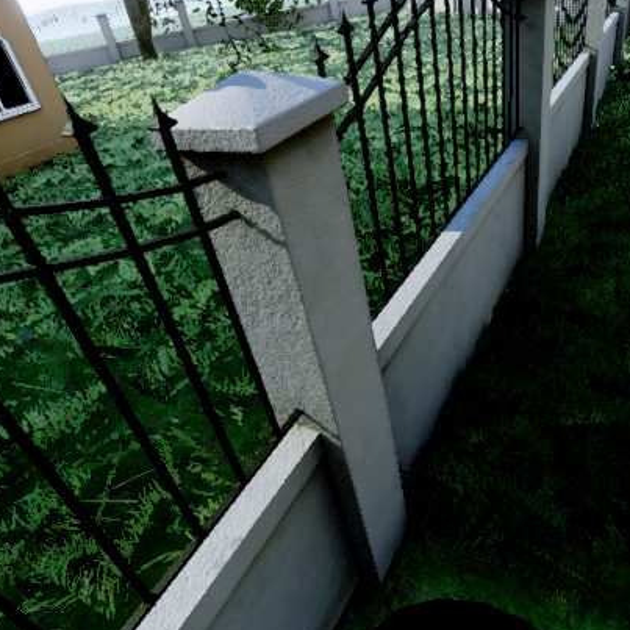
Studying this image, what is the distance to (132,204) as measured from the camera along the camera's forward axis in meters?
7.85

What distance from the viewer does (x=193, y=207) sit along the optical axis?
57.8 inches

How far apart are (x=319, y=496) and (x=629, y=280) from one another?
362cm

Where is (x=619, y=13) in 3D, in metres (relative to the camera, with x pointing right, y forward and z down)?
(5.98, 8.93, -5.91)

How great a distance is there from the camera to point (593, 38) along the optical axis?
6549mm

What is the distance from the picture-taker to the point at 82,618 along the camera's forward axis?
3018 mm

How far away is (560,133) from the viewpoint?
5802mm

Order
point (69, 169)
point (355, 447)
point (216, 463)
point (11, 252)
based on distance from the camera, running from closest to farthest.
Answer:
point (355, 447), point (216, 463), point (11, 252), point (69, 169)

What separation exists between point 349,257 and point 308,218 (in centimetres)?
32

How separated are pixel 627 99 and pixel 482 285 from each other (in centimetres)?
700

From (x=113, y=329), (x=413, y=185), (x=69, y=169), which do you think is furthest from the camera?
(x=69, y=169)

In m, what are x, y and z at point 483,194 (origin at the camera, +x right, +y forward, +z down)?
(1.30, 3.66, -0.92)

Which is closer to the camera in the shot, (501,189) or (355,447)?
(355,447)

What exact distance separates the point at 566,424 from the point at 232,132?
2.99 metres

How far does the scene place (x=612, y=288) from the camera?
426 centimetres

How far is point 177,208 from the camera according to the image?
7213 mm

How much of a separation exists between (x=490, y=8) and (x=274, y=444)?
67.7 feet

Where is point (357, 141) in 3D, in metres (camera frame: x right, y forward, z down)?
(0.73, 8.20, -2.92)

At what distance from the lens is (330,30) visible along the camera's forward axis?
74.2ft

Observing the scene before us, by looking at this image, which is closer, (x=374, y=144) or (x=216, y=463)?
(x=216, y=463)

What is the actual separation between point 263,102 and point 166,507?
2934 mm

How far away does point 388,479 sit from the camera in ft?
8.63

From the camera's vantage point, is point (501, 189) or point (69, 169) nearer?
point (501, 189)
